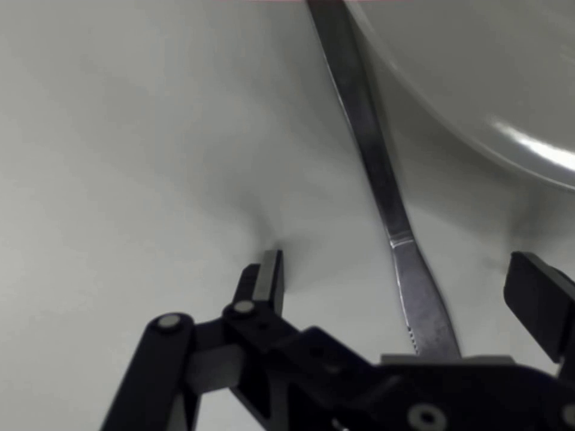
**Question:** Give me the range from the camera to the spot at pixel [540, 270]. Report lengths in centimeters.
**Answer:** 12.9 cm

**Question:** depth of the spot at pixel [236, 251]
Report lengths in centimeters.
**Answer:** 15.6 cm

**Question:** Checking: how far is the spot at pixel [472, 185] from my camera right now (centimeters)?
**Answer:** 14.9 cm

